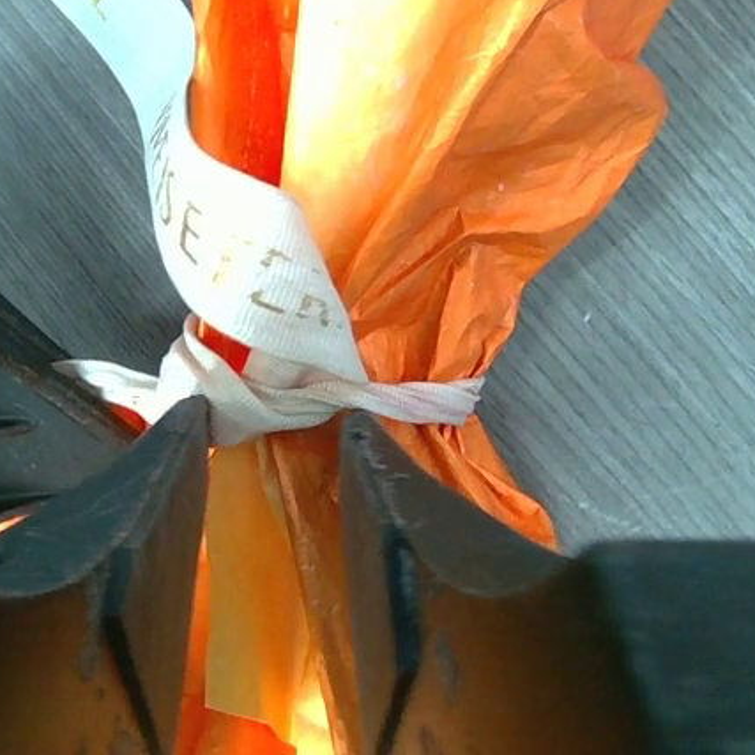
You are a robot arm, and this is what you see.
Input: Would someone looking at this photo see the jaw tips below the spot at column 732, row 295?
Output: Yes.
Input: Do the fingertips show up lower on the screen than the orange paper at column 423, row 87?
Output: Yes.
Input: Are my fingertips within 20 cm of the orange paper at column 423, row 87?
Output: Yes.
